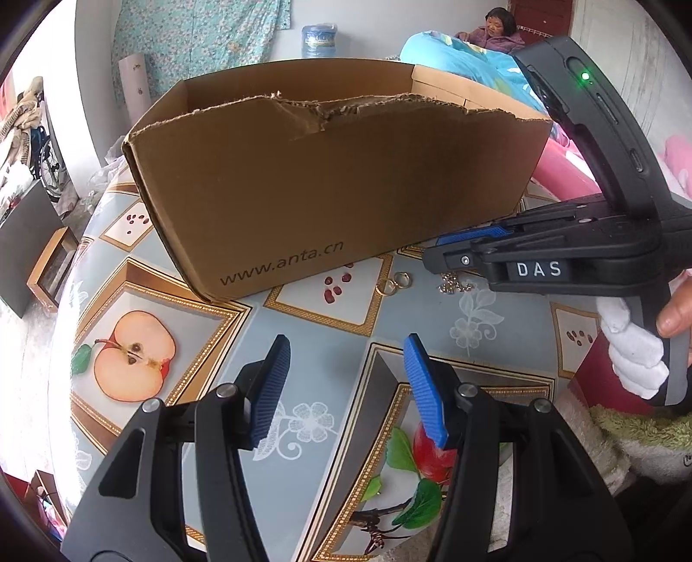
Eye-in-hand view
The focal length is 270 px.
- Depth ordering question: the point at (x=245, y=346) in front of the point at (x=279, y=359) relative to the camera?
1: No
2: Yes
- 1
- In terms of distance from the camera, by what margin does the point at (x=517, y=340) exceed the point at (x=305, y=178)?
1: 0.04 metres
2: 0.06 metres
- 1
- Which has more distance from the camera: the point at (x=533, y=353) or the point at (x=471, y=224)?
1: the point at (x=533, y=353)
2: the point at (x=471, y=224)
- 2
